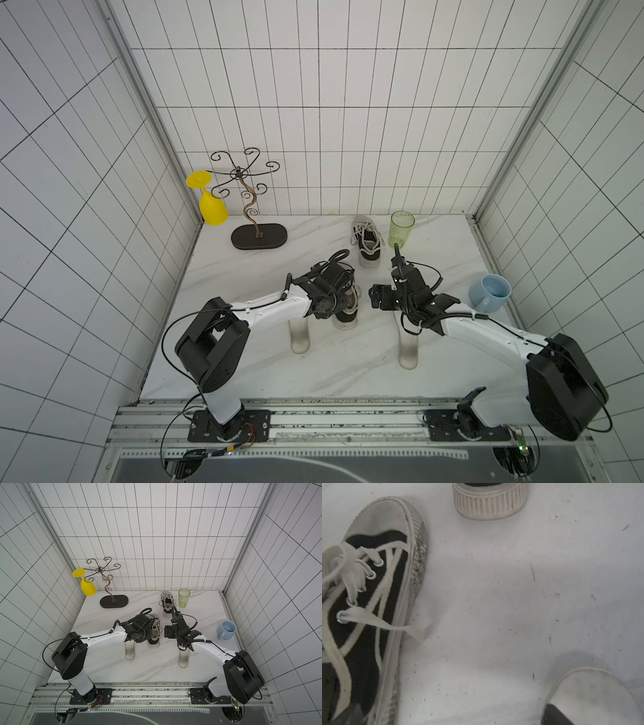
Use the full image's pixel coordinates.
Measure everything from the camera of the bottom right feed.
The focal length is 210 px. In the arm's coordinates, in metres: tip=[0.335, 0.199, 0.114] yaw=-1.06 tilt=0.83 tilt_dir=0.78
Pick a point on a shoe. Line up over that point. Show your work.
Shoe: at (361, 619)
Where the gripper would land: (483, 696)
Gap right in the image ≈ -0.084 m
Gap up in the image ≈ 0.053 m
Image right, in the arm's axes = (cos(yaw), sin(yaw)) = (cos(-1.06), sin(-1.06)) = (0.489, -0.872)
Image up, in the arm's axes = (-sin(yaw), cos(yaw)) = (0.872, 0.489)
Move = gap right × image right + gap up × image up = -0.084 × (0.489, -0.872) + 0.053 × (0.872, 0.489) = (0.005, 0.099) m
Target = tip + move = (0.335, 0.199) + (0.005, 0.099) = (0.340, 0.298) m
Distance to move = √(0.005² + 0.099²) = 0.099 m
Lined up already (within 0.02 m)? 0.099 ≥ 0.02, so no
